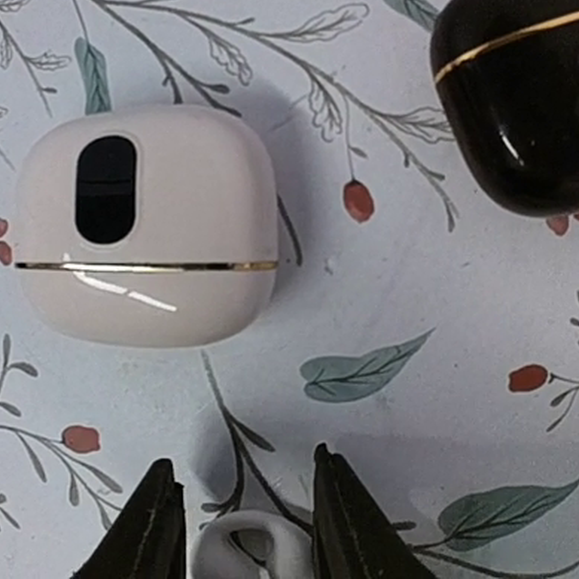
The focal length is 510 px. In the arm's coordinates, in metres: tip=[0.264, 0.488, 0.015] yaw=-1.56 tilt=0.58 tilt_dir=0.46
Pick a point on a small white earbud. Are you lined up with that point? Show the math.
Small white earbud: at (246, 552)
Going straight down, the gripper lands at: (254, 467)
Gap right in the picture ≈ -0.002 m
Gap up in the picture ≈ -0.022 m
Picture right, in the arm's axes = (cos(yaw), sin(yaw)) = (cos(-1.56), sin(-1.56)) = (0.011, -1.000)
Picture up, in the arm's axes = (-sin(yaw), cos(yaw)) = (1.000, 0.011)
Move = gap right × picture right + gap up × picture up = -0.002 × (0.011, -1.000) + (-0.022) × (1.000, 0.011) = (-0.022, 0.002) m
Target = tip + move = (0.264, 0.488) + (-0.022, 0.002) = (0.242, 0.490) m
Length of the move = √((-0.022)² + 0.002²) = 0.022 m
Lined up (within 0.02 m)? 0.022 ≥ 0.02, so no
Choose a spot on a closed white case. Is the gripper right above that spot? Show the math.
Closed white case: at (146, 226)
Going straight down, the gripper lands at: (254, 467)
Gap right in the picture ≈ -0.010 m
Gap up in the picture ≈ 0.050 m
Picture right, in the arm's axes = (cos(yaw), sin(yaw)) = (cos(-1.56), sin(-1.56)) = (0.011, -1.000)
Picture up, in the arm's axes = (-sin(yaw), cos(yaw)) = (1.000, 0.011)
Move = gap right × picture right + gap up × picture up = -0.010 × (0.011, -1.000) + 0.050 × (1.000, 0.011) = (0.050, 0.011) m
Target = tip + move = (0.264, 0.488) + (0.050, 0.011) = (0.314, 0.499) m
Length of the move = √(0.050² + 0.011²) = 0.051 m
Lined up (within 0.02 m)? 0.051 ≥ 0.02, so no
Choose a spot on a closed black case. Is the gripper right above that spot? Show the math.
Closed black case: at (573, 78)
Going straight down, the gripper lands at: (254, 467)
Gap right in the picture ≈ 0.061 m
Gap up in the picture ≈ 0.070 m
Picture right, in the arm's axes = (cos(yaw), sin(yaw)) = (cos(-1.56), sin(-1.56)) = (0.011, -1.000)
Picture up, in the arm's axes = (-sin(yaw), cos(yaw)) = (1.000, 0.011)
Move = gap right × picture right + gap up × picture up = 0.061 × (0.011, -1.000) + 0.070 × (1.000, 0.011) = (0.071, -0.060) m
Target = tip + move = (0.264, 0.488) + (0.071, -0.060) = (0.335, 0.428) m
Length of the move = √(0.071² + (-0.060)²) = 0.093 m
Lined up (within 0.02 m)? 0.093 ≥ 0.02, so no
